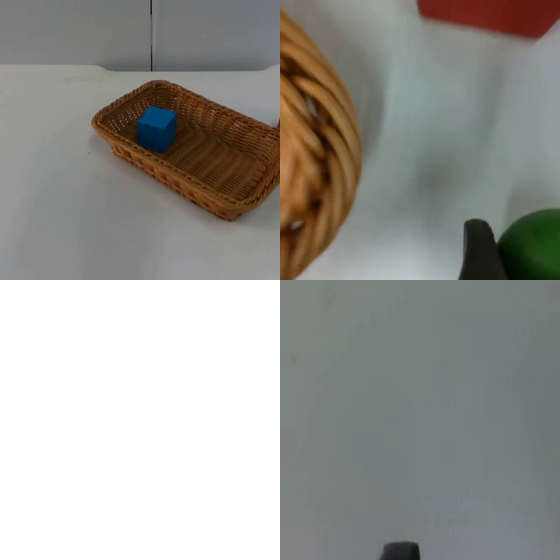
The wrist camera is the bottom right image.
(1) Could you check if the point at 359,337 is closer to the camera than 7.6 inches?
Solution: nope
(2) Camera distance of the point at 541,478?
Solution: Estimated at 38.5 centimetres.
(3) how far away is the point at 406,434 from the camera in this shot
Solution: Its depth is about 39.0 centimetres.
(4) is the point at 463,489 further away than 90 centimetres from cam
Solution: nope
